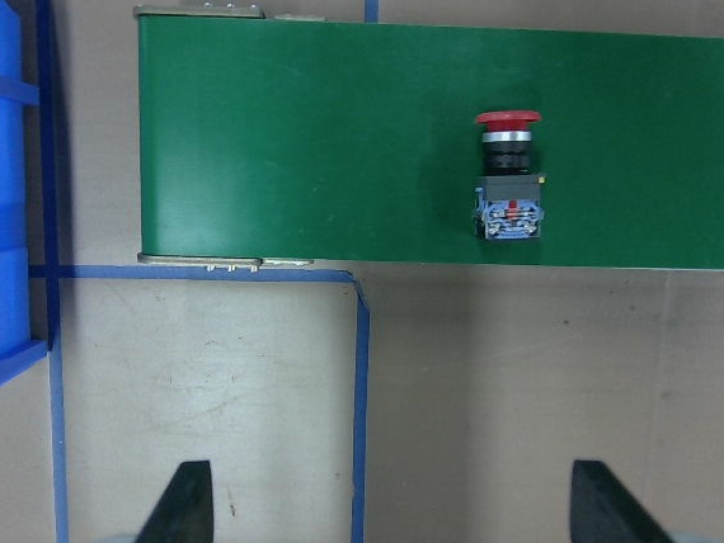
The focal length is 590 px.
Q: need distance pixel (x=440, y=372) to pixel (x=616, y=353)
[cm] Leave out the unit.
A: 14.2
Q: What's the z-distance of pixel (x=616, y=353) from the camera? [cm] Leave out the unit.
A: 47.6
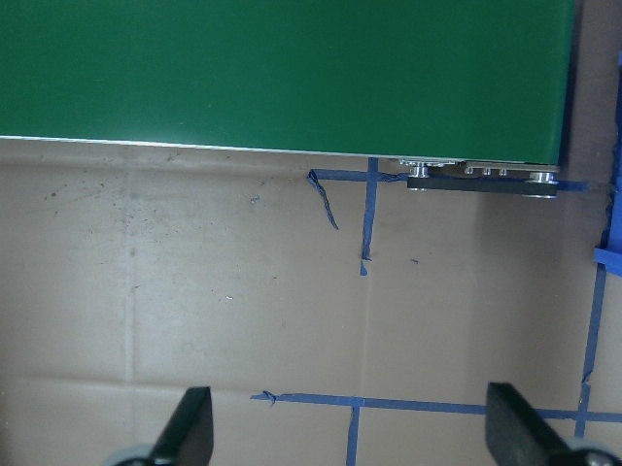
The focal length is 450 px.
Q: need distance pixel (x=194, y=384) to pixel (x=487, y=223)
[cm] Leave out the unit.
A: 35.3
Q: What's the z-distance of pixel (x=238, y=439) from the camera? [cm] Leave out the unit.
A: 49.6
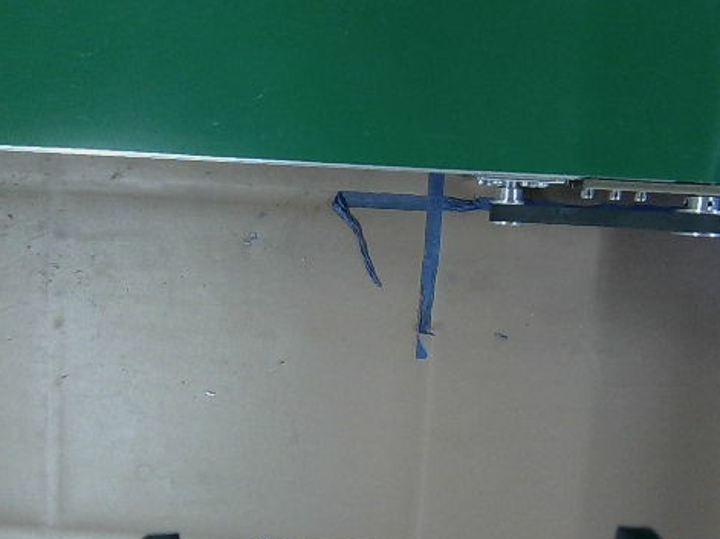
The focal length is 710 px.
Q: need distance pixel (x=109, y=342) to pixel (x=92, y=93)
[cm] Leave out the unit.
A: 16.9
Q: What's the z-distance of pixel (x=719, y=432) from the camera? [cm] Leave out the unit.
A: 47.0
